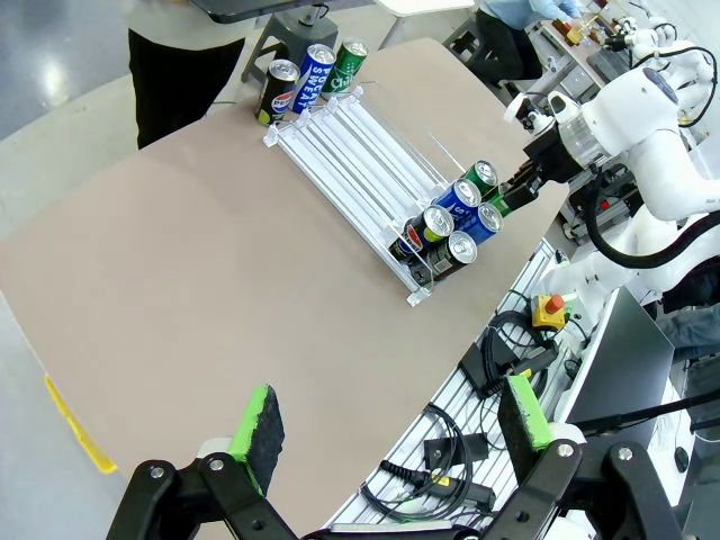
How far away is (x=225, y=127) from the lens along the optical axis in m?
0.634

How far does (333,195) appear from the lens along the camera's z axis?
2.178ft

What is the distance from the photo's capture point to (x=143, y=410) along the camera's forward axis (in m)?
0.443

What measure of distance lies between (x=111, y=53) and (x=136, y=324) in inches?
74.26

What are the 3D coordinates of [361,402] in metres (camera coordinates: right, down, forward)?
(0.003, 0.183, 0.569)

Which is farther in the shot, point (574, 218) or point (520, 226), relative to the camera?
point (574, 218)

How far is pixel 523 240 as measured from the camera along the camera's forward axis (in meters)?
0.848

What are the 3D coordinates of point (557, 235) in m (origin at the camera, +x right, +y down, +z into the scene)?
(1.256, -0.249, 2.376)

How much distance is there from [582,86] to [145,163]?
388.1cm

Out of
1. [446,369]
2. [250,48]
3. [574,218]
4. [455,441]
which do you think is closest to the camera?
[446,369]

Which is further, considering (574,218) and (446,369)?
(574,218)

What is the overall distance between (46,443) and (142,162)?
109.2cm

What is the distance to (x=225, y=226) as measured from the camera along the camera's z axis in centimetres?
57.5

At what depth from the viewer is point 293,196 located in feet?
2.104

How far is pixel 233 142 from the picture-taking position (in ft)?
2.065

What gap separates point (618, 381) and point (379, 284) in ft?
2.570

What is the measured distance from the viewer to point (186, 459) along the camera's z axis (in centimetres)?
44.2

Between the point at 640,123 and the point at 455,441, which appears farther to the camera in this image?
the point at 455,441

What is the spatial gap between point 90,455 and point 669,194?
1.528m

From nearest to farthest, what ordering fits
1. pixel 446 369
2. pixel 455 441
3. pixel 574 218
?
1. pixel 446 369
2. pixel 455 441
3. pixel 574 218

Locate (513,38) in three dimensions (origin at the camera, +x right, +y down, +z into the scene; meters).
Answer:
(1.040, -1.597, 2.299)

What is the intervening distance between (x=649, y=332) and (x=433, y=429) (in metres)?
0.849

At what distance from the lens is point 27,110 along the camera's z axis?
4.252 ft
